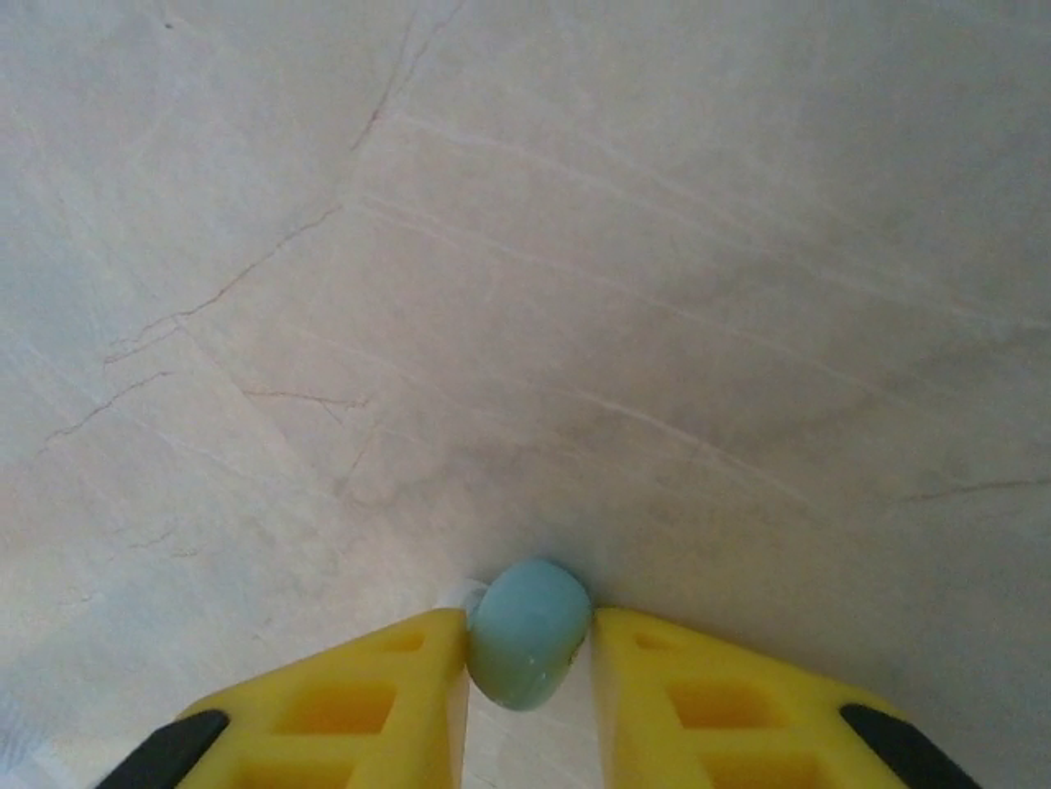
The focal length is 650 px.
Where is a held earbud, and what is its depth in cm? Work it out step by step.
Location: (529, 633)
Opposite edges: (503, 570), (552, 690)
Apparent size = sqrt((552 - 503)**2 + (690 - 570)**2) = 130 px
Real size ~ 1.7 cm
Depth = focal length * real size / apparent size = 650 * 1.7 / 130 = 8.5 cm
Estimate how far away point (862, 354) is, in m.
0.060
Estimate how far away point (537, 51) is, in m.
0.062
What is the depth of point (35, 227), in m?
0.118
